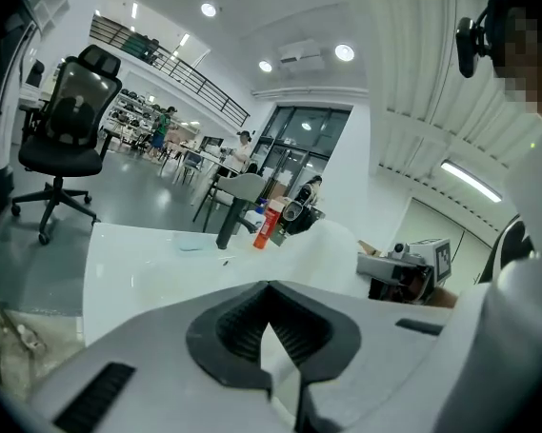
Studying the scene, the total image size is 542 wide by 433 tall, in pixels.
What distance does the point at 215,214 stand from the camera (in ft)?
7.19

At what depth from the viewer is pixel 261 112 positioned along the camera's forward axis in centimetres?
572.1

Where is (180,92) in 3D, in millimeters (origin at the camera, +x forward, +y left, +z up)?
(3613, 3257, 4479)

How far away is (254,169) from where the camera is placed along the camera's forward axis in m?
5.56

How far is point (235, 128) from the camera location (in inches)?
235.59

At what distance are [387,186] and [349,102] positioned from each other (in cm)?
313.4

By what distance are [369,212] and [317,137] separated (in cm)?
313.8

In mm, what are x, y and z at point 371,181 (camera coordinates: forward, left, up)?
(3259, -2597, 888)

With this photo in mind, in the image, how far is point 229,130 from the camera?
228.77 inches

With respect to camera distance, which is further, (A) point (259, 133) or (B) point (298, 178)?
(A) point (259, 133)

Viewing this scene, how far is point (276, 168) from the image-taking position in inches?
207.90

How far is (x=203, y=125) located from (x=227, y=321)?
7.06 m

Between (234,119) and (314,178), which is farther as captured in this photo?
(234,119)

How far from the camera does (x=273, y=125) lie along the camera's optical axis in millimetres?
5725

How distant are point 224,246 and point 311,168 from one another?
15.492 ft

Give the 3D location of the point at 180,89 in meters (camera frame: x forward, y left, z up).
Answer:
(3.517, 3.214, 4.524)

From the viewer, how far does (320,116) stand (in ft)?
15.15

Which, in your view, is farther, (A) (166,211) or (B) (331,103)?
(B) (331,103)

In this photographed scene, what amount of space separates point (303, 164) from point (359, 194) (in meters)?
2.18

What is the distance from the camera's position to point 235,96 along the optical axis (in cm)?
513.3

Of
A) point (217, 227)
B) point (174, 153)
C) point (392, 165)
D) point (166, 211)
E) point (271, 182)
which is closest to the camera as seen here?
point (166, 211)

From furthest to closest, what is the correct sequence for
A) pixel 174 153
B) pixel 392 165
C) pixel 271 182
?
pixel 271 182, pixel 174 153, pixel 392 165

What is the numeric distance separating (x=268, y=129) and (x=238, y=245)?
6.69 m
